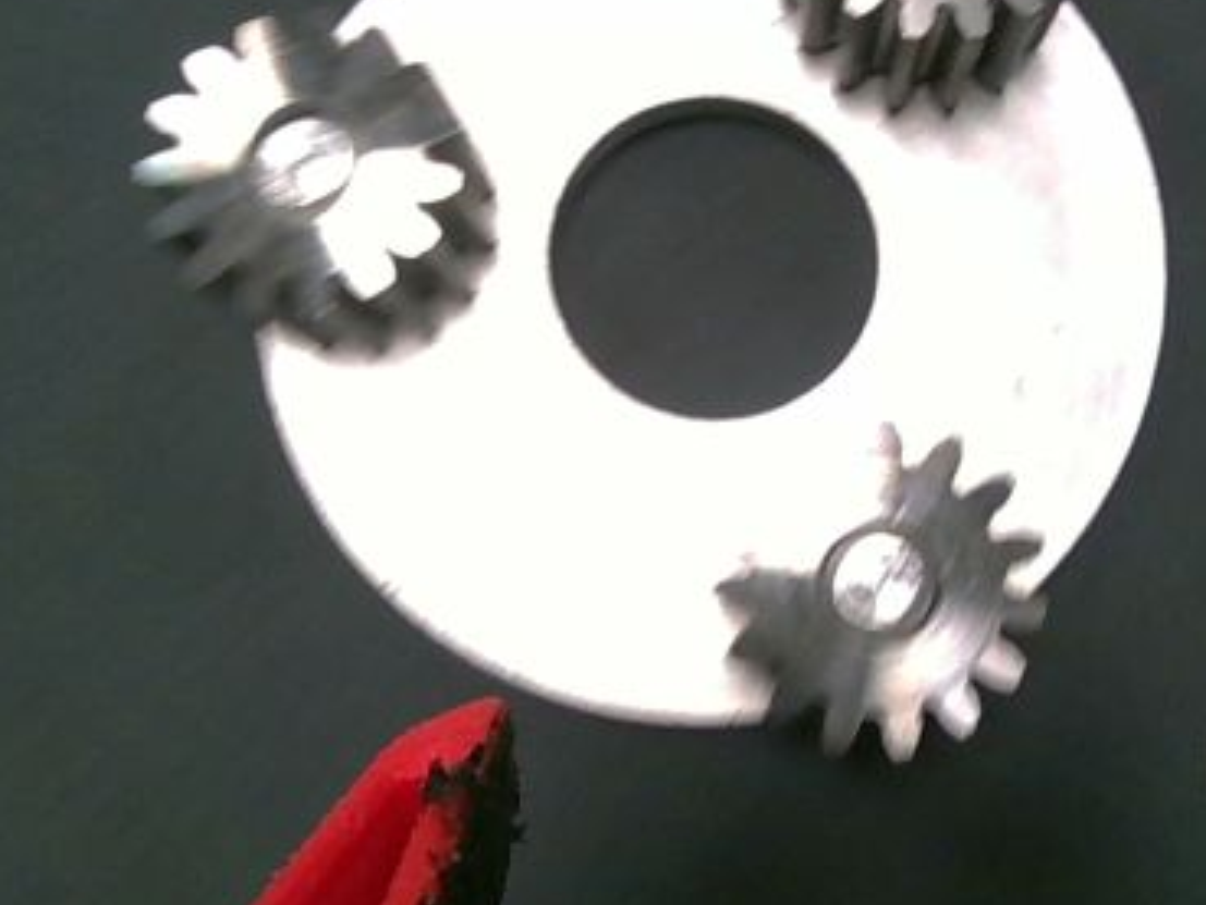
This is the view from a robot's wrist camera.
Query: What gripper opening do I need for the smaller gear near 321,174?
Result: 0.043 m
